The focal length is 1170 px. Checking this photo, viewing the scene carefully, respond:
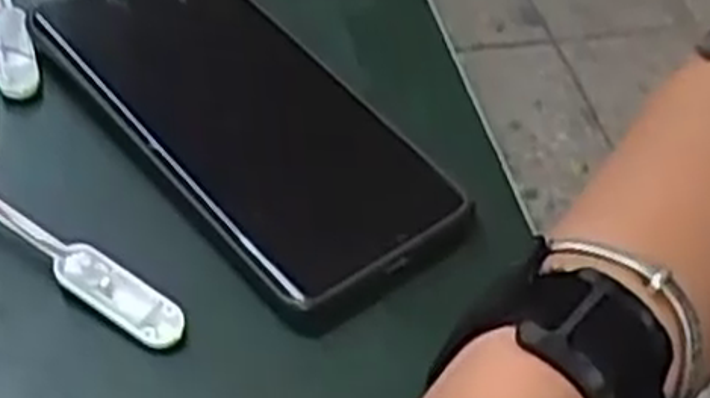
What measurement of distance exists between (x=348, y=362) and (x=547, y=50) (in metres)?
1.257

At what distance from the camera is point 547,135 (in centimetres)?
147.0

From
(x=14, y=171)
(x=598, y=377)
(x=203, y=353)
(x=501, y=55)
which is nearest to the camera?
(x=598, y=377)

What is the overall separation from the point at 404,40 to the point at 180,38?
83mm

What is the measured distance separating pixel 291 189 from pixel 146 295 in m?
0.063

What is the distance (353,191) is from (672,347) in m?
0.125

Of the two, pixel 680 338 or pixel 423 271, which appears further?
pixel 423 271

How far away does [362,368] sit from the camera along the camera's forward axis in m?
0.345

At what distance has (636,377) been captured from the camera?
0.296m

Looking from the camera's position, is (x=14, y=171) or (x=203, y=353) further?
(x=14, y=171)

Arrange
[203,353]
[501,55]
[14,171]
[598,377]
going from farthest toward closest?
1. [501,55]
2. [14,171]
3. [203,353]
4. [598,377]

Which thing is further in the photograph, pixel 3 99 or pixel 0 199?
pixel 3 99

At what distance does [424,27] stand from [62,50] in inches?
5.30

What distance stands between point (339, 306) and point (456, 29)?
1.208 m

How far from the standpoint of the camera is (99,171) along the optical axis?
38.7cm

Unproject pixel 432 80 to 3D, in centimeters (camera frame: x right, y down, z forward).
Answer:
(2.8, -4.3, 42.7)

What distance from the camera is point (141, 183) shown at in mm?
387

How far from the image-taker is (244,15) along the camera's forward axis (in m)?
0.435

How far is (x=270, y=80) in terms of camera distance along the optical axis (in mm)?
418

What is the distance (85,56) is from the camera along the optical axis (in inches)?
16.19

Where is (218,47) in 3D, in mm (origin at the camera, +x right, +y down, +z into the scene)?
(-49, -55, 423)

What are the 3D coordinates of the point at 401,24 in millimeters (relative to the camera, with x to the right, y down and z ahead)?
(18, -66, 444)

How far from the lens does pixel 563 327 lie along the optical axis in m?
0.281
